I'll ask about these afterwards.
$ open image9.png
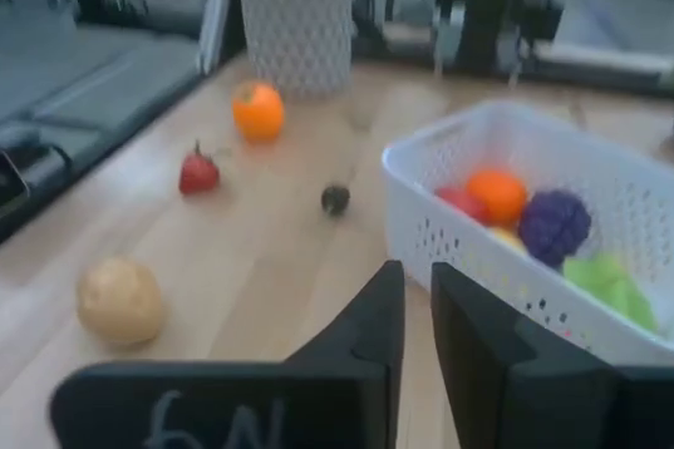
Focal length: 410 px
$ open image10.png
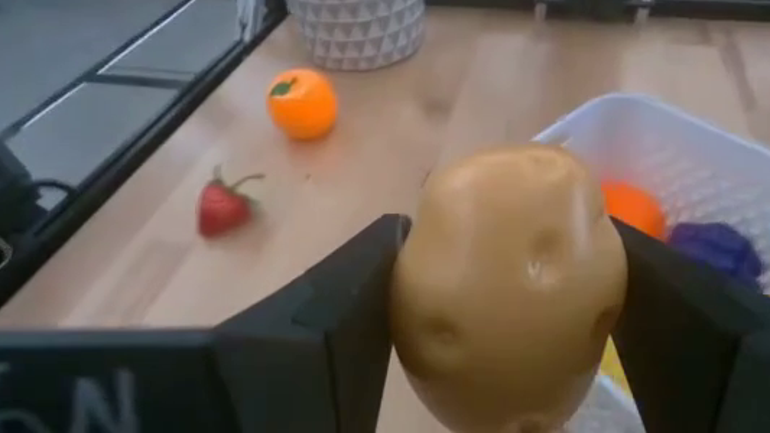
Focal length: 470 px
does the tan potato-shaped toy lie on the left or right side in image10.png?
right
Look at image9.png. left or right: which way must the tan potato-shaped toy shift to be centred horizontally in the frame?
right
